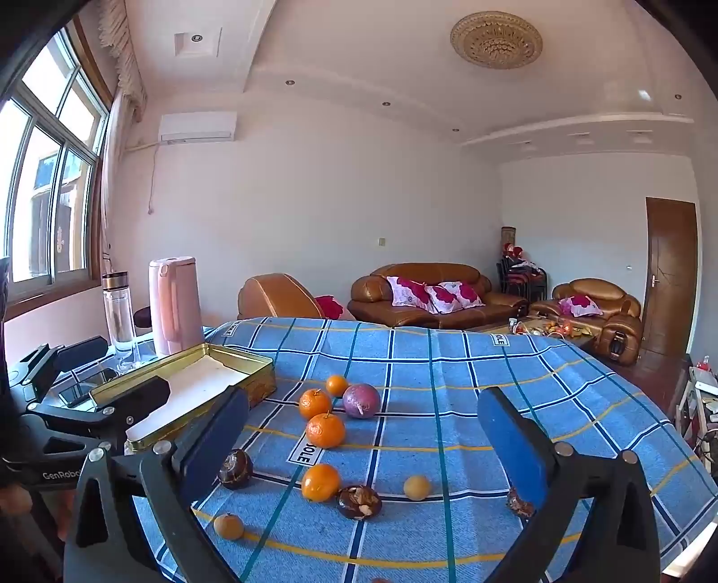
**Question:** Which is farther out, pixel [564, 351] or the purple round fruit at [361, 401]?
**Answer:** Ranking pixel [564, 351] and the purple round fruit at [361, 401] by depth, the farther comes out as pixel [564, 351].

**Question:** From this vantage point, how far off is pixel [318, 293]?
**Answer:** By my estimate, pixel [318, 293] is 2.88 metres from the camera.

**Question:** Depth reading at pixel [508, 137]?
**Answer:** The estimated depth of pixel [508, 137] from the camera is 2.96 metres.

**Question:** Determine whether pixel [468, 284] or pixel [226, 114] is closer to the camera.
**Answer:** In this photo, of pixel [468, 284] and pixel [226, 114], the one closer to the camera is pixel [226, 114].

**Question:** What depth does the camera see pixel [566, 193] at?
**Answer:** The range from the camera to pixel [566, 193] is 3.05 metres.

**Question:** So how far away from us is pixel [426, 280] in this picture?
**Answer:** The camera sees pixel [426, 280] at a depth of 3.11 metres.

